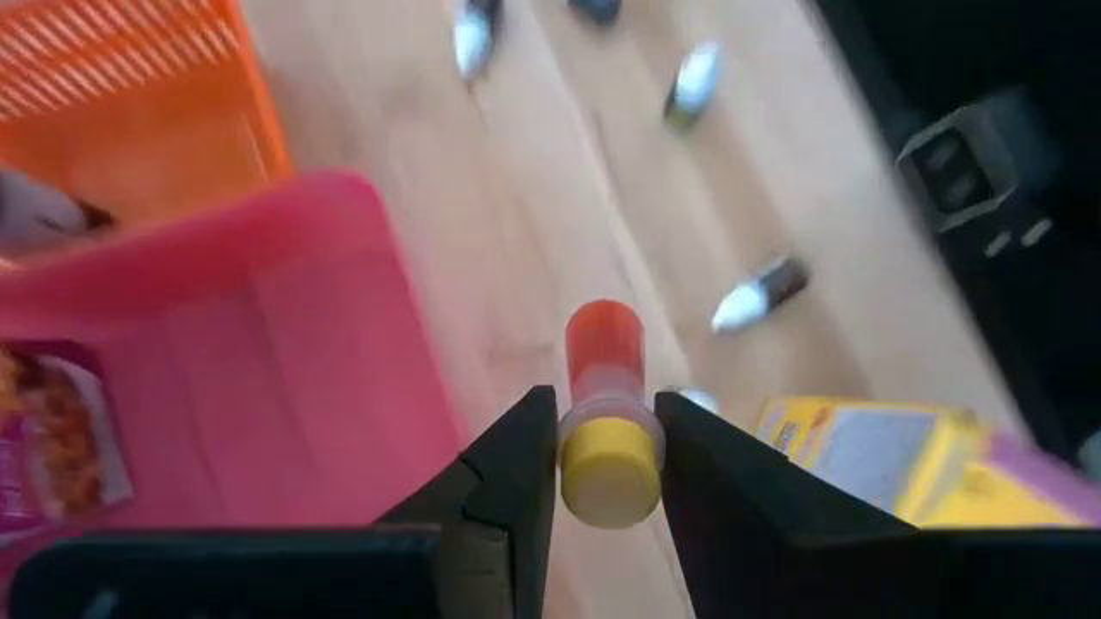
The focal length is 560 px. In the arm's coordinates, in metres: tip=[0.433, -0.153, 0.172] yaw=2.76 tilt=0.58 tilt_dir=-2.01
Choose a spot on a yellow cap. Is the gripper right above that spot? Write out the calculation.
Yellow cap: at (611, 477)
Going straight down, the gripper lands at: (606, 411)
Offset right in the picture ≈ -0.002 m
Offset up in the picture ≈ -0.011 m
Picture right, in the arm's axes = (cos(yaw), sin(yaw)) = (cos(2.76), sin(2.76)) = (-0.928, 0.372)
Picture up, in the arm's axes = (-sin(yaw), cos(yaw)) = (-0.372, -0.928)
Move = offset right × picture right + offset up × picture up = -0.002 × (-0.928, 0.372) + (-0.011) × (-0.372, -0.928) = (0.006, 0.009) m
Goal = tip + move = (0.433, -0.153) + (0.006, 0.009) = (0.439, -0.144) m
Distance to move = √(0.006² + 0.009²) = 0.011 m
Lined up (within 0.02 m)? 0.011 < 0.02, so yes
